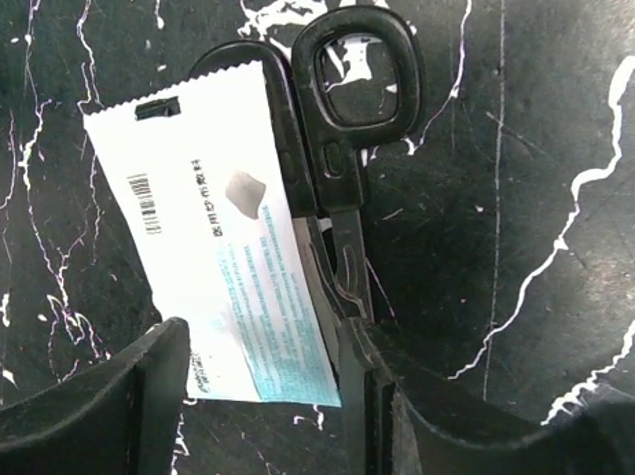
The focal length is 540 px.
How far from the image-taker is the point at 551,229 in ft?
0.434

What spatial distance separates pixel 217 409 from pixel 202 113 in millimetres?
104

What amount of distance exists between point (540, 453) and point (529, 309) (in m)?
0.105

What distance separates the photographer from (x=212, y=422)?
0.623 feet

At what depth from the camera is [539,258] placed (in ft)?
0.443

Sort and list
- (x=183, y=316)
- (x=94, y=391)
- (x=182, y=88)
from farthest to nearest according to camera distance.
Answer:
1. (x=183, y=316)
2. (x=182, y=88)
3. (x=94, y=391)

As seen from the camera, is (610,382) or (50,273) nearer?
(610,382)

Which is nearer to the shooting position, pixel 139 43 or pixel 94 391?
pixel 94 391

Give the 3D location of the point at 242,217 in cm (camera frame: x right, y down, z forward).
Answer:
(-2.1, -0.5, 14.9)

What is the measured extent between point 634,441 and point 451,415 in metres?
0.046

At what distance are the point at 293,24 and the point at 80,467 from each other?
0.112 meters

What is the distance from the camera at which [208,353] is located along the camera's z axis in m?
0.177

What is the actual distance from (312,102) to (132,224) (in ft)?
0.231

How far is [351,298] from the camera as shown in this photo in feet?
0.500

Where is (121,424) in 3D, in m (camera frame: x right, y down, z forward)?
(-0.029, 0.028, 0.078)

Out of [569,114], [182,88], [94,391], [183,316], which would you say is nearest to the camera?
[94,391]

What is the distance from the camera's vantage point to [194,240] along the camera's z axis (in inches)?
6.25

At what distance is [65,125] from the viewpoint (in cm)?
16.8

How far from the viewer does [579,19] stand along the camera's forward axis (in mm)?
117

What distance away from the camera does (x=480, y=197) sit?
135 millimetres

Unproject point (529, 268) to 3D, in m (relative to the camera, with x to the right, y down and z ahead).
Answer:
(0.053, 0.008, 0.137)

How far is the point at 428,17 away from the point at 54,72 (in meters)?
0.111
